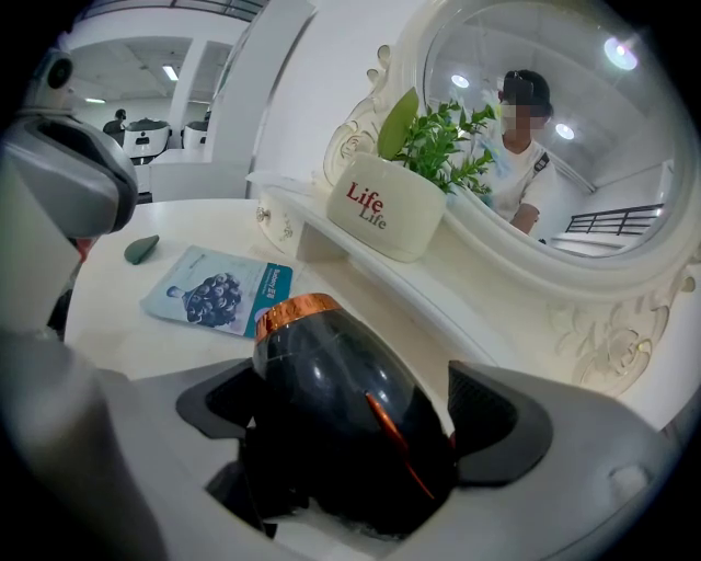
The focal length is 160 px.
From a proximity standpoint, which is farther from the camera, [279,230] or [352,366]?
[279,230]

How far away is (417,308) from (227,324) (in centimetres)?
17.0

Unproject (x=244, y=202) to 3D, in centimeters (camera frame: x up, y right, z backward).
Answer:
(19.9, -26.9, -35.7)

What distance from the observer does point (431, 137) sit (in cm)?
12.1

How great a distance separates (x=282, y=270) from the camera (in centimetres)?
21.7

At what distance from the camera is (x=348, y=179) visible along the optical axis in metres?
0.15

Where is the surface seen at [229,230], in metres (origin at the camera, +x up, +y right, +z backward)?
(0.085, -0.206, -0.239)

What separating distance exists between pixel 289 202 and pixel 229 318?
5.95 inches

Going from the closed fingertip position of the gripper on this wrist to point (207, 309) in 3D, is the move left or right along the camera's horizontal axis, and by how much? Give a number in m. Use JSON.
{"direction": "left", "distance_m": 0.131}

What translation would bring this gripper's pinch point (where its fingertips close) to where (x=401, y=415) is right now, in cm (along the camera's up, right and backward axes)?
(-2.4, 3.6, 3.0)

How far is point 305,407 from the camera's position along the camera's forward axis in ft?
0.24

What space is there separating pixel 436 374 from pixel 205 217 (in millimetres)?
455

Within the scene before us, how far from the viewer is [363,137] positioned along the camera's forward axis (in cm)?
22.3

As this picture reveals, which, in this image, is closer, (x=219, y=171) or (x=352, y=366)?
(x=352, y=366)

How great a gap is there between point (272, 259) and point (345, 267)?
12.3cm

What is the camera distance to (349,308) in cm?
21.9

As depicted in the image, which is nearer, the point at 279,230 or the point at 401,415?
the point at 401,415

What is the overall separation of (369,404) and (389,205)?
0.15 meters

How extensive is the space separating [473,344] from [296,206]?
0.747 ft

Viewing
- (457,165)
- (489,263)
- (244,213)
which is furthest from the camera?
(244,213)

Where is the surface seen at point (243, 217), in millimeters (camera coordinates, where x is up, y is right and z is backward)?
(128, -218, -292)

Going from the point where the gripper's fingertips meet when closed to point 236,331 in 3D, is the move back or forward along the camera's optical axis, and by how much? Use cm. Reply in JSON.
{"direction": "forward", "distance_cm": 2.3}

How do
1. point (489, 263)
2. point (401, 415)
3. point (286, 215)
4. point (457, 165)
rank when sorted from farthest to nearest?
1. point (286, 215)
2. point (489, 263)
3. point (457, 165)
4. point (401, 415)

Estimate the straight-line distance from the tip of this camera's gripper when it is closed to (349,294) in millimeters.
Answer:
138

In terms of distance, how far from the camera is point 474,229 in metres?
0.16

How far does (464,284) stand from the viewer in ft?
0.62

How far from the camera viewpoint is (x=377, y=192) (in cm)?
13.4
